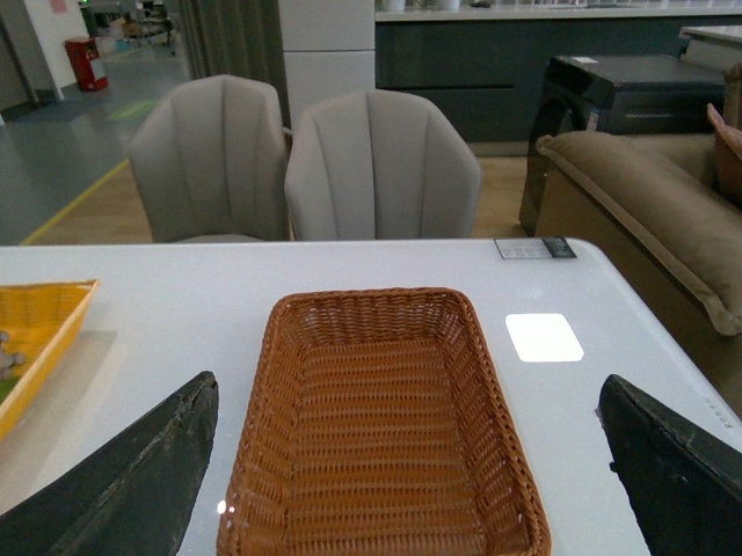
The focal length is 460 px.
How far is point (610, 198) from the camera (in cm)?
120.3
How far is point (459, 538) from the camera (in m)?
0.384
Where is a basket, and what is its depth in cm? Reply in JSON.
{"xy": [383, 298], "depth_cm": 57.3}
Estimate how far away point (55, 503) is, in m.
0.063
